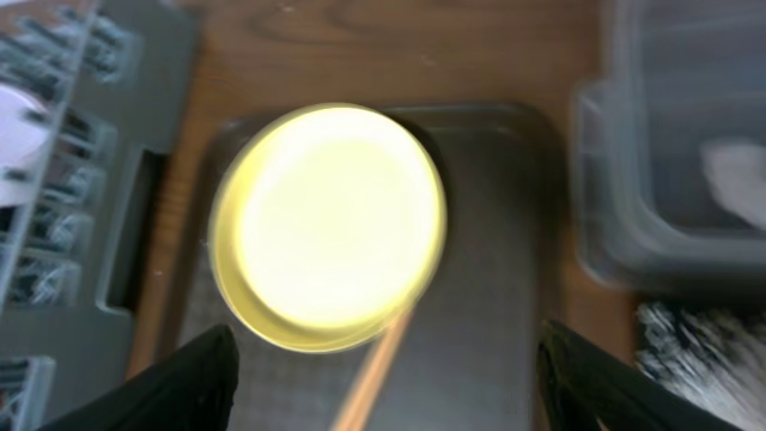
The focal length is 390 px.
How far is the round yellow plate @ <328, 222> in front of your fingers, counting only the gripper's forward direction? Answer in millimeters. Looks like 200 millimeters.
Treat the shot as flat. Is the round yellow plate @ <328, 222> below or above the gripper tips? The round yellow plate @ <328, 222> appears above the gripper tips in the shot.
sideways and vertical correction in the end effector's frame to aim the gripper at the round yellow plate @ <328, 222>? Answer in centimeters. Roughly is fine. You'd move 4 centimeters left and 6 centimeters down.
